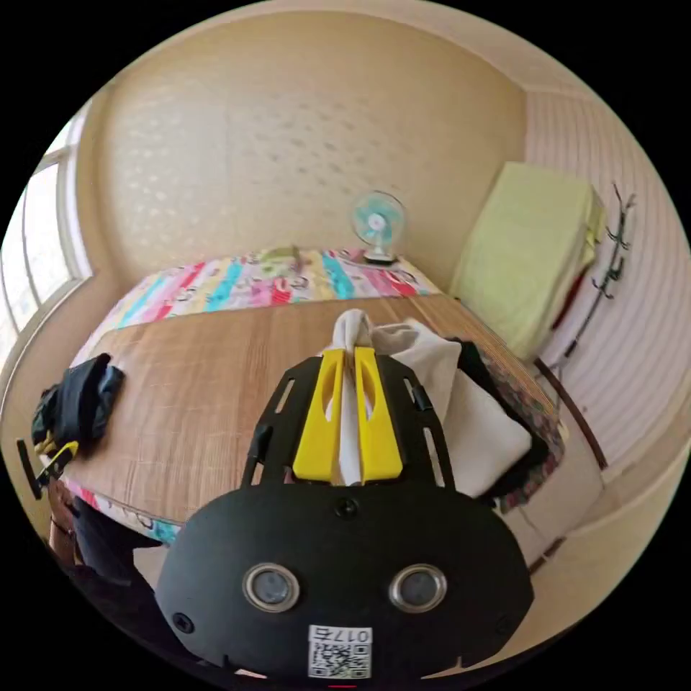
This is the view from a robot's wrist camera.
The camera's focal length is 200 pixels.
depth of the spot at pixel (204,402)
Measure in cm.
The depth is 47.7 cm.
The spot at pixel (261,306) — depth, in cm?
Around 83.3 cm.
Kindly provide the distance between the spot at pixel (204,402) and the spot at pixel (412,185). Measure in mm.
~1678 mm
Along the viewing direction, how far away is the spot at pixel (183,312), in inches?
Around 31.0 in.
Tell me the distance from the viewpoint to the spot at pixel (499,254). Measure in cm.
116.8 cm.
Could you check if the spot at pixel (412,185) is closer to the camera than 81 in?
yes
